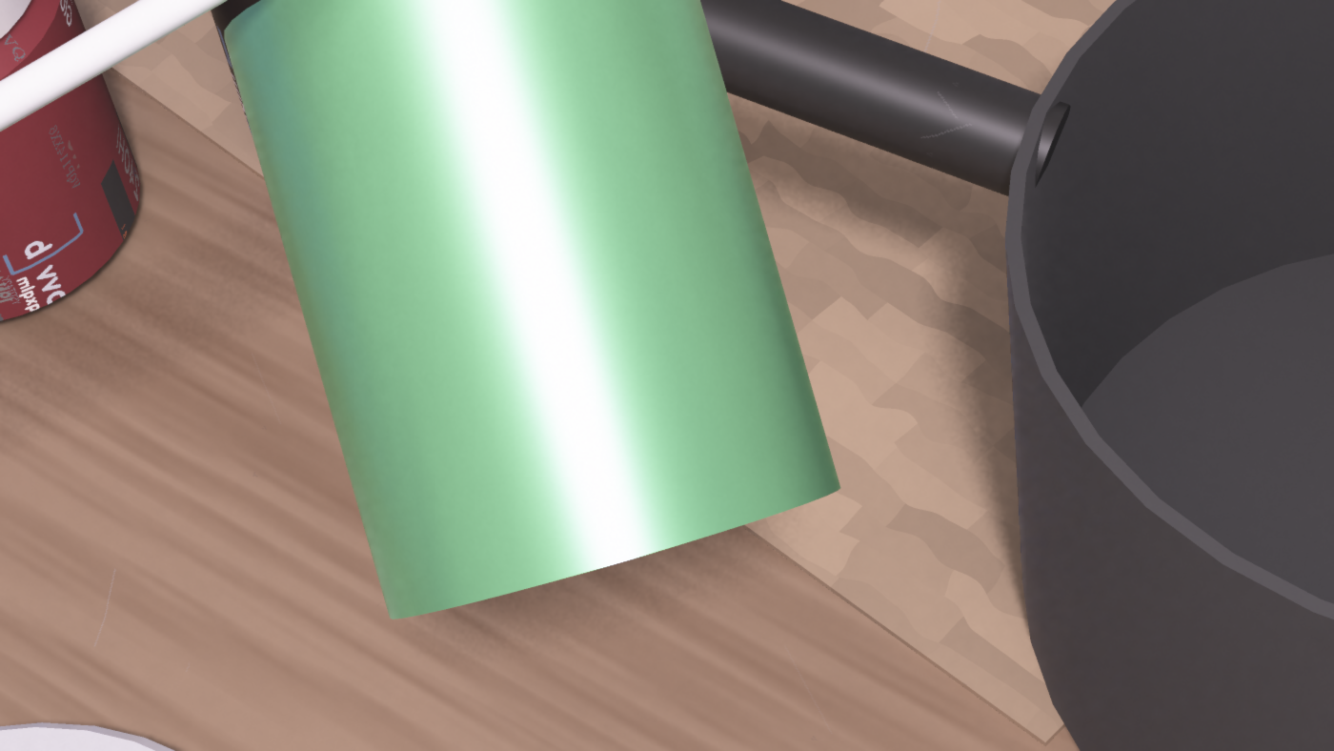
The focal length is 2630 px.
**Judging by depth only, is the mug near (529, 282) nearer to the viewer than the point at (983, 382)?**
Yes.

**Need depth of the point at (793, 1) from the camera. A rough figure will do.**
72 centimetres.

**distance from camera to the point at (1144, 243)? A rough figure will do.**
60 centimetres.

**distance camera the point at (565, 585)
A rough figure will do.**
61 centimetres.

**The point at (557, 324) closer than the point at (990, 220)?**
Yes.

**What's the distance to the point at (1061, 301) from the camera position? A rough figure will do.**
57 centimetres.

